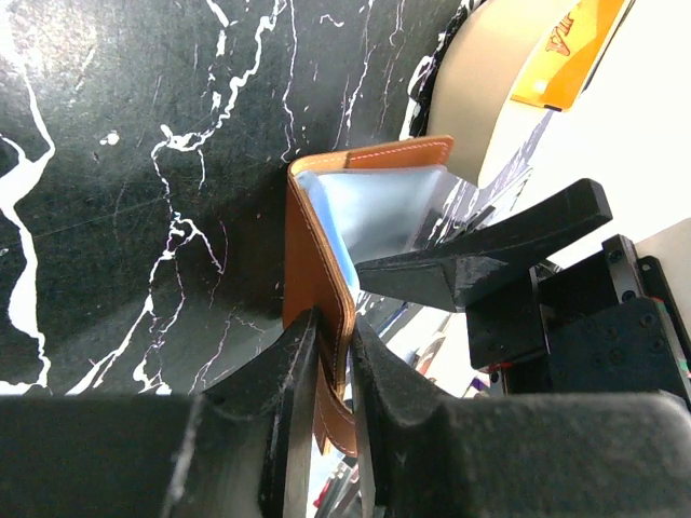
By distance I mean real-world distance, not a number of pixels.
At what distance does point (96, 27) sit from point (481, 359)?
0.708 feet

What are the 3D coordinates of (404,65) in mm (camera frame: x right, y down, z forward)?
(31, -92, 196)

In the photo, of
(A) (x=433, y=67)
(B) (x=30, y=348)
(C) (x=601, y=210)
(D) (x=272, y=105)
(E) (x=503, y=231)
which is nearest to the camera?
(B) (x=30, y=348)

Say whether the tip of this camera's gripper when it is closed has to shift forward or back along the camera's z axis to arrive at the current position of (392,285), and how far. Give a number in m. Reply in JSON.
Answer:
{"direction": "forward", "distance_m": 0.077}

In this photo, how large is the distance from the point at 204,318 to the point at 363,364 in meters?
0.098

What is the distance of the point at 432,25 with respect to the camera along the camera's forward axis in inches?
7.77

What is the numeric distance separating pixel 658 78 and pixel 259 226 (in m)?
0.689

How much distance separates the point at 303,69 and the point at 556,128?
688 millimetres

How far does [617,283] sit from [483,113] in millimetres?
101

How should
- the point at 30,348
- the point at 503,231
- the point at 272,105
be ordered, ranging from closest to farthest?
the point at 30,348, the point at 272,105, the point at 503,231

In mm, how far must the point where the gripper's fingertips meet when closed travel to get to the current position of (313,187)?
48

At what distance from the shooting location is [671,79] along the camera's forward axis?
23.06 inches

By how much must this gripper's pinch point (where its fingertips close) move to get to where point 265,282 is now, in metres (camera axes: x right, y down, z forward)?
(-0.032, -0.009, 0.048)

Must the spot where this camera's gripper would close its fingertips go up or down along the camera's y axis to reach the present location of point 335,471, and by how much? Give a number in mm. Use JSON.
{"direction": "down", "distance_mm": 384}

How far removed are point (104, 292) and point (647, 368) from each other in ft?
0.606

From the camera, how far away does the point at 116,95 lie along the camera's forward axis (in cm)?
9.6

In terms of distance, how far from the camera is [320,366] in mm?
143

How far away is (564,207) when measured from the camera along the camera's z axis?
185mm

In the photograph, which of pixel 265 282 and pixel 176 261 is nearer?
pixel 176 261

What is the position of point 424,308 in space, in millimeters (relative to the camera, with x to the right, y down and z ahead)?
(129, 68, 629)

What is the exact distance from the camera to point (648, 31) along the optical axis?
0.577m

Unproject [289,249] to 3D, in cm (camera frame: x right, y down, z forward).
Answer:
(-1.9, -0.5, 16.7)

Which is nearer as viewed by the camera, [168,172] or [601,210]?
[168,172]

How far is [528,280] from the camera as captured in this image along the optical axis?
0.214 metres

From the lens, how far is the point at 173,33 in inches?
3.89

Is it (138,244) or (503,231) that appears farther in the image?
(503,231)

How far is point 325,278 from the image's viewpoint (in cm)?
13.2
